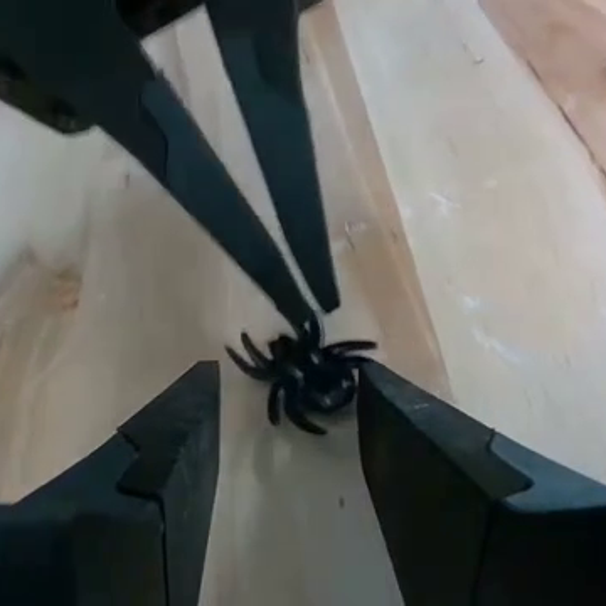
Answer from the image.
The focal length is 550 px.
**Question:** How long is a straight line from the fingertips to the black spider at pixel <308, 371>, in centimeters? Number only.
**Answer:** 0.7

